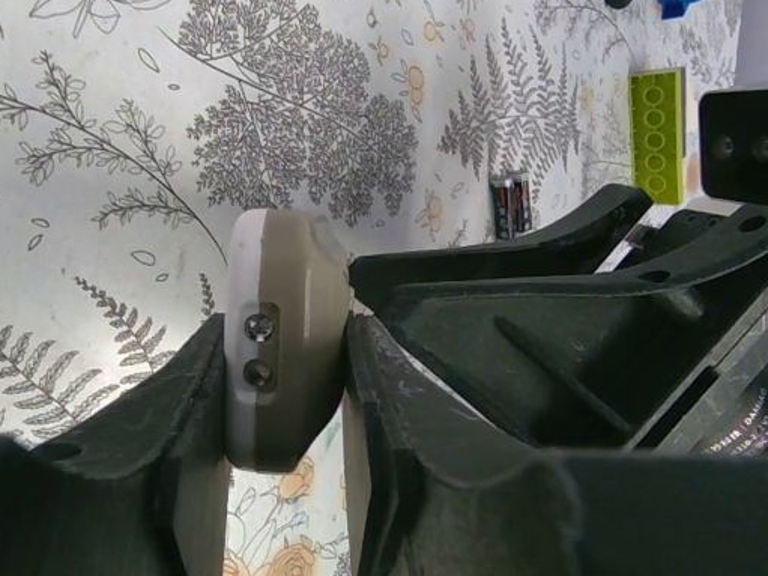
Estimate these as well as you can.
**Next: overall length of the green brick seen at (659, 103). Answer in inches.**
3.7

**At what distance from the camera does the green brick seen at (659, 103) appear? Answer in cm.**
45.4

